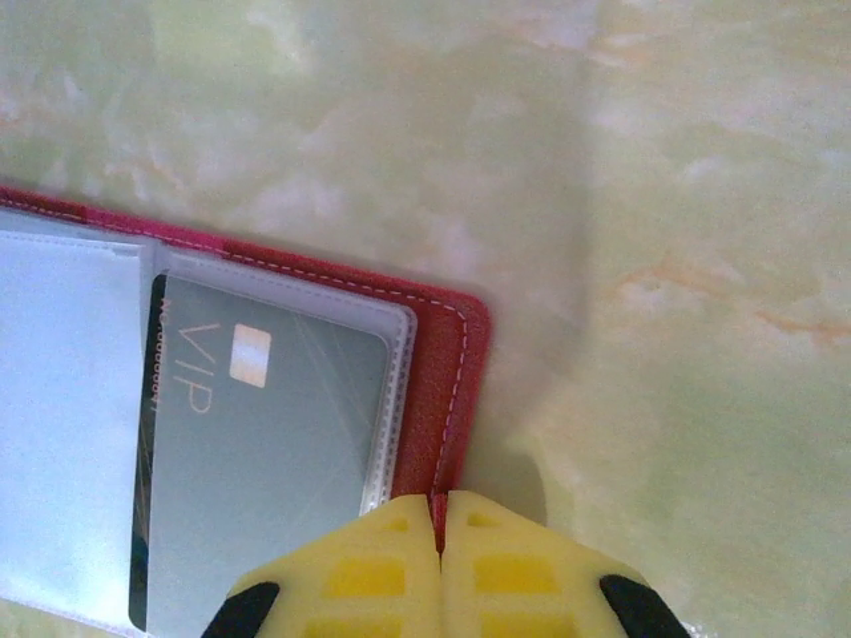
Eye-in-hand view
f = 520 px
With columns numbered from the right edge, is the column shift that would bring the teal credit card located at (253,451) to the centre positive or negative?
a) negative
b) positive
-> a
Panning which way, right or left, would be a mistake if you want the teal credit card located at (253,451) centred in the shot?
a) left
b) right
-> b
